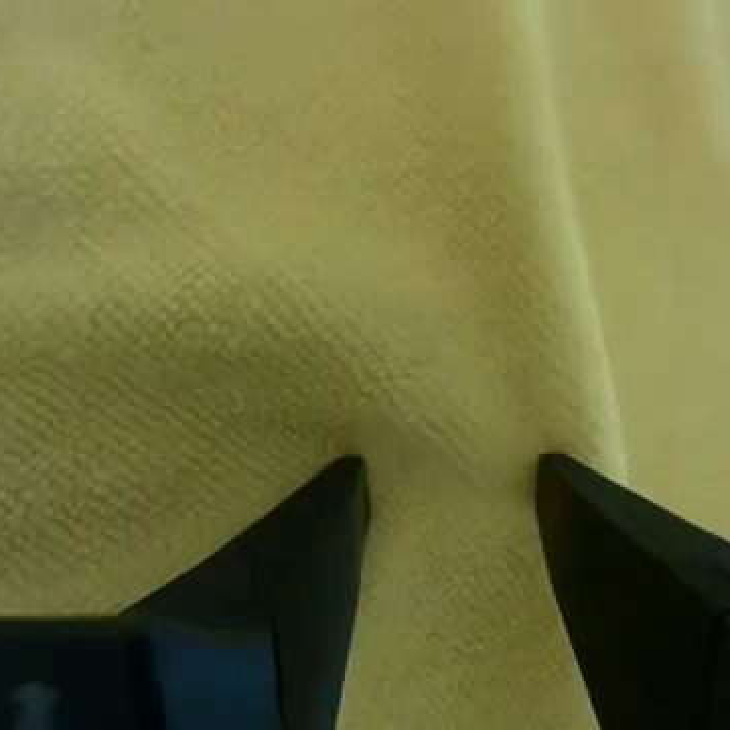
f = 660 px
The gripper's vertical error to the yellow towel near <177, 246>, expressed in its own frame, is 41 mm up.
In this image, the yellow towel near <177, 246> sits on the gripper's left.
